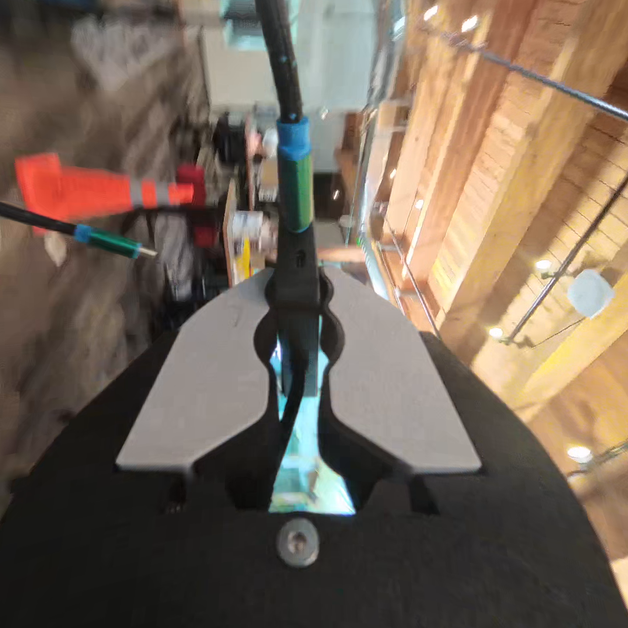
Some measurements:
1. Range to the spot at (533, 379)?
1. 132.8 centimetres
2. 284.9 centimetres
2
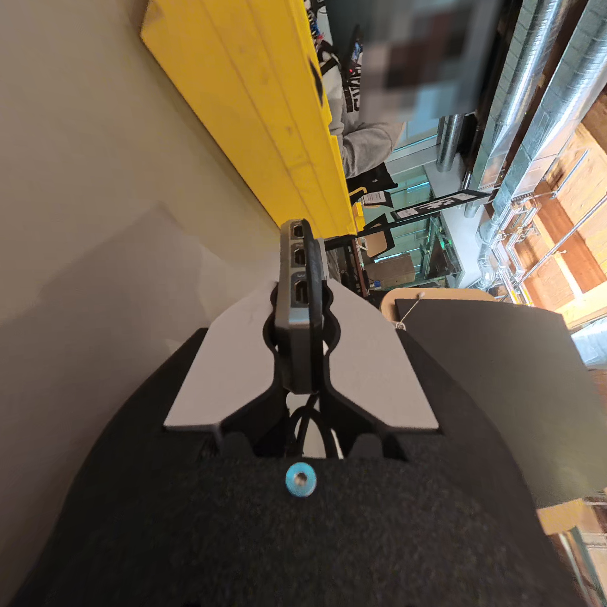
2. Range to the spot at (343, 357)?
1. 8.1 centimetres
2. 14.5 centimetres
1
